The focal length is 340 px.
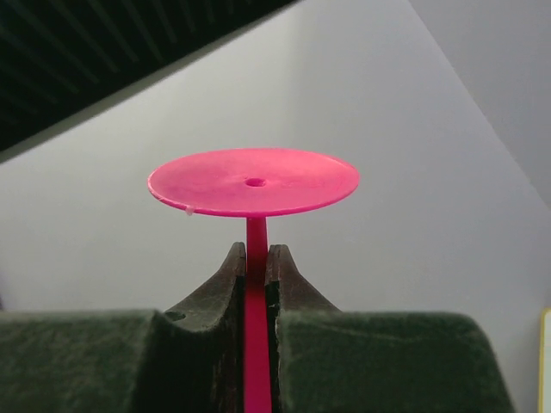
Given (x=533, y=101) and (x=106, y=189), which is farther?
(x=106, y=189)

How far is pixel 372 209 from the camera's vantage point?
0.661 m

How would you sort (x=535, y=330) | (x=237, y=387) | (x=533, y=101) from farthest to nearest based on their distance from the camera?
(x=535, y=330) > (x=533, y=101) > (x=237, y=387)

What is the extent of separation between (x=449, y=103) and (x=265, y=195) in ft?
2.253

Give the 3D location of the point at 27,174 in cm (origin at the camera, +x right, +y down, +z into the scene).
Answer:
(-50.0, -6.8, 67.2)

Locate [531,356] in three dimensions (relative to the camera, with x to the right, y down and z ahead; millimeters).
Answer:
(481, 281, 633)

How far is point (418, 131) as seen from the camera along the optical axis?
0.676 m

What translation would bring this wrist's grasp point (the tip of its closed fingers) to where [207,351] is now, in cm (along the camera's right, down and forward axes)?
(-0.3, 0.2, -10.2)

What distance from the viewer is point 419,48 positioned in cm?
69.3

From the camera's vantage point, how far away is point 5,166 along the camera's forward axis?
675mm

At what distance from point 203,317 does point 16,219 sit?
77.4 centimetres

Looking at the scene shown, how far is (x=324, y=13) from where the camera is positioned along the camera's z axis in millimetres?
702

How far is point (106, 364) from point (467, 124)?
30.78 inches

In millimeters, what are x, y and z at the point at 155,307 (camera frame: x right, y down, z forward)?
(-232, 190, 644)

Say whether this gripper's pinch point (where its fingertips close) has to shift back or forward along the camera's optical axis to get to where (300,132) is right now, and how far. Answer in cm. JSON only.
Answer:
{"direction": "forward", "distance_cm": 52.6}

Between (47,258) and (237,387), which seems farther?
(47,258)

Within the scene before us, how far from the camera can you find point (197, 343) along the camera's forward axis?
43 mm

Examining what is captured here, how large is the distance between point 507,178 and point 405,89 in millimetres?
270

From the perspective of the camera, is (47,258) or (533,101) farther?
(47,258)

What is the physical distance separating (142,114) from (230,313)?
27.25 inches

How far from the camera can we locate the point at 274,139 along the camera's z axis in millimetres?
674

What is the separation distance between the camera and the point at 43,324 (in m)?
0.034

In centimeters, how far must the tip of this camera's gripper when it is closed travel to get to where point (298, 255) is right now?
50.9

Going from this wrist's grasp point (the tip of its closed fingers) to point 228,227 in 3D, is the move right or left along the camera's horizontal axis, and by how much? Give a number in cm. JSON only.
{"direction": "left", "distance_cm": 8.7}

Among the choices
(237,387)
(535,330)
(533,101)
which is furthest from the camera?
(535,330)

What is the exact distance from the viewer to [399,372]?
31 mm

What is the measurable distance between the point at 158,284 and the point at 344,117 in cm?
49.0
